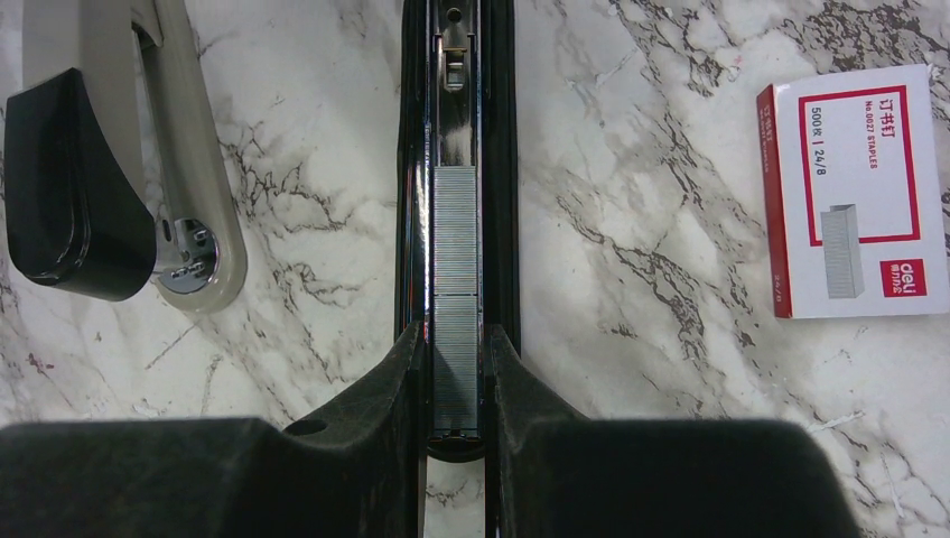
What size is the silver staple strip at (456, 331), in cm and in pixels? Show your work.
Actual span ≈ 7.0 cm
Edges: (456, 166), (456, 428)
Span in pixels = 428 - 166 = 262 px
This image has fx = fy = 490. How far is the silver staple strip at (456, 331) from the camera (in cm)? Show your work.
Depth = focal length × actual span / span in pixels = 490 × 7.0 / 262 = 13.1 cm
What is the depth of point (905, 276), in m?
0.130
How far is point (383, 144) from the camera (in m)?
0.175
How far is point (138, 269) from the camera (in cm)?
14.4
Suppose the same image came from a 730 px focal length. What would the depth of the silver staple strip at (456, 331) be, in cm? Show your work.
Depth = focal length × actual span / span in pixels = 730 × 7.0 / 262 = 19.5 cm
